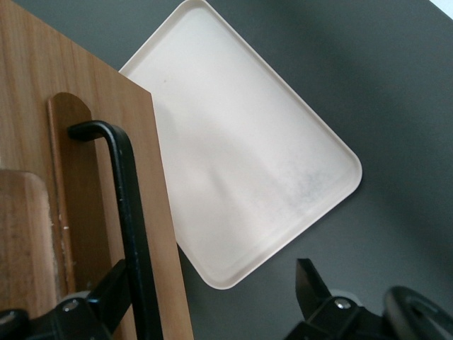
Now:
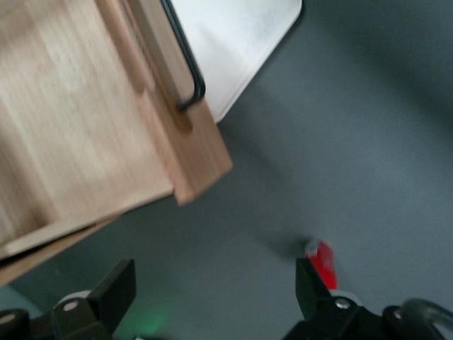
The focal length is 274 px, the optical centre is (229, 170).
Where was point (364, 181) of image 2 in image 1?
out of view
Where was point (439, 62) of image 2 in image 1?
out of view
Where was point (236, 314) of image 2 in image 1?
out of view
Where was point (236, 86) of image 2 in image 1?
[260, 248]
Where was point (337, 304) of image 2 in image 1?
on the gripper
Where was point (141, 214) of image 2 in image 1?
out of view
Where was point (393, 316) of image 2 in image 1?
on the gripper
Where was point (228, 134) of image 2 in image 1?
[238, 304]
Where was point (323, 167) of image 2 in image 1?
out of view
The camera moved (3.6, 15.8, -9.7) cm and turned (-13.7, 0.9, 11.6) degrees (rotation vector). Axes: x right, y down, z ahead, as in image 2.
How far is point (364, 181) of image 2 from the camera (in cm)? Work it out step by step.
In image 1: out of view, so can't triangulate
Depth ≈ 47.5 cm
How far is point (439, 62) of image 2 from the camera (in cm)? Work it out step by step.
In image 1: out of view, so can't triangulate
Depth ≈ 40.8 cm
